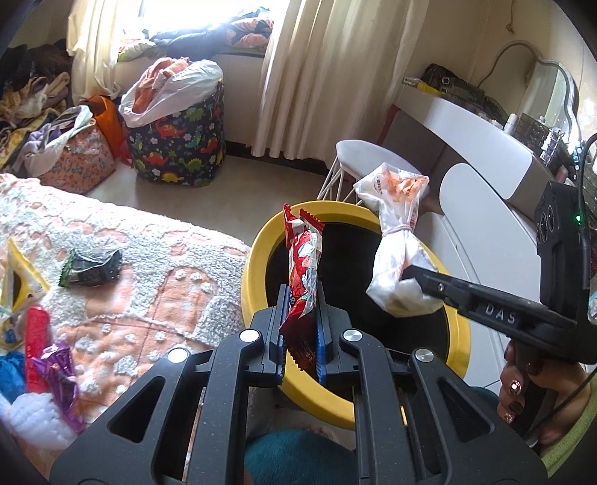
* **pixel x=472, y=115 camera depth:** 461 mm
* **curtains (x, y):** x=336, y=73
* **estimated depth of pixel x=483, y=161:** 436 mm
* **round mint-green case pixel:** No round mint-green case visible
